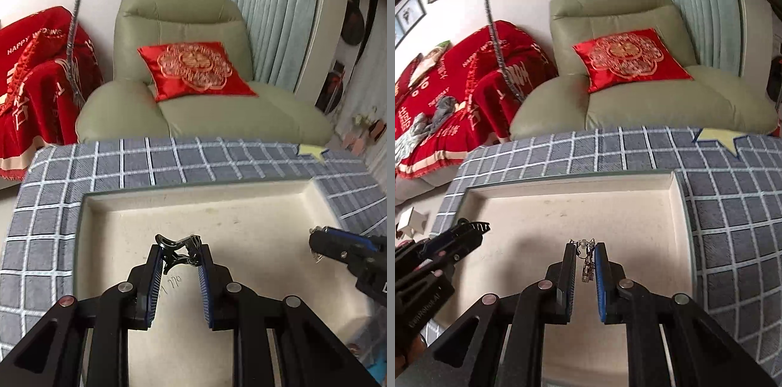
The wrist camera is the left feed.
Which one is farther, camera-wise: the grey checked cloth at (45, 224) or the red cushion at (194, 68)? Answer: Ranking the grey checked cloth at (45, 224) and the red cushion at (194, 68) by depth, the farther comes out as the red cushion.
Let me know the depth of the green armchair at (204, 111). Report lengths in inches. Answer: Measured from the camera, the green armchair at (204, 111) is 22.8 in away.
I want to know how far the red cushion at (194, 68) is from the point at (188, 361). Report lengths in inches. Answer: The red cushion at (194, 68) and the point at (188, 361) sit about 32.3 in from each other.
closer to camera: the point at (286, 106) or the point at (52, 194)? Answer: Of the point at (286, 106) and the point at (52, 194), the lower depth value goes to the point at (52, 194).
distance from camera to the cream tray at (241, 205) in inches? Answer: The cream tray at (241, 205) is at a depth of 9.0 in.
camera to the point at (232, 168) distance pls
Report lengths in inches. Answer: The camera sees the point at (232, 168) at a depth of 11.0 in.
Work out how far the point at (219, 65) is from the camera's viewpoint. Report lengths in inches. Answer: Seen from the camera, the point at (219, 65) lies at a depth of 27.2 in.
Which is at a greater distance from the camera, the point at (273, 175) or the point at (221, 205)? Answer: Comparing how far the point at (273, 175) and the point at (221, 205) are from the camera, the farther is the point at (273, 175).
